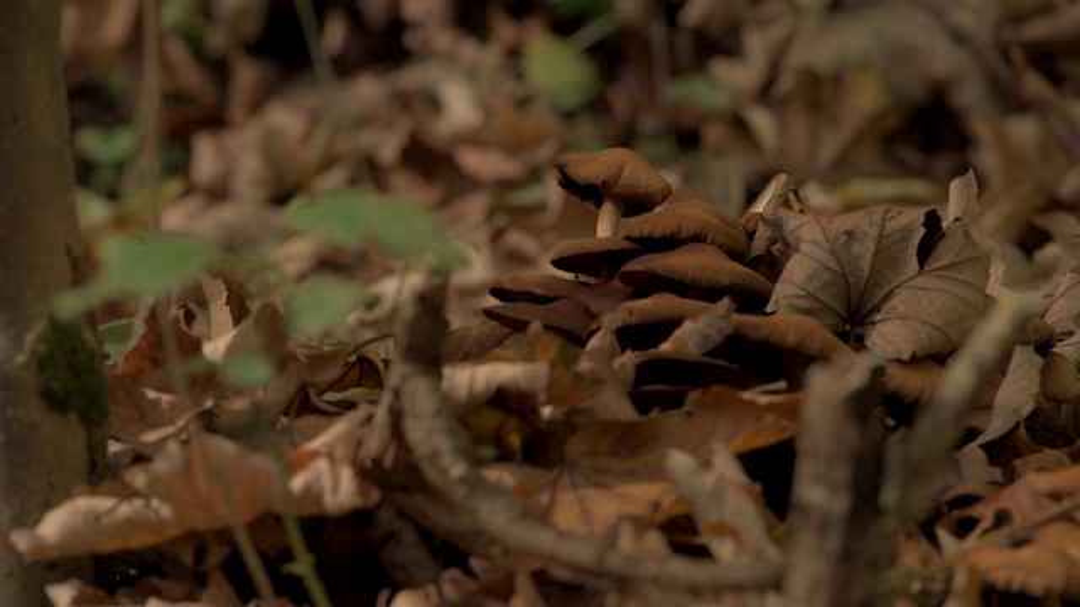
[request] Estimate how far the bare twig at (495,501) lies from the dried leaf at (193,498) in the physical scene. [meters]
[reply] 0.086
[request] In this image, is the dried leaf at (193,498) over 1 m away from the camera? True or false?
[reply] false
[request] Which is closer: the bare twig at (495,501), point (574,272)?
[reply] bare twig at (495,501)
[request] What's the distance from my viewpoint to point (282,398) (meters)?
[reply] 0.672
[request] Need depth of the mushroom cap at (697,275) from the camera. [meters]
[reply] 0.676
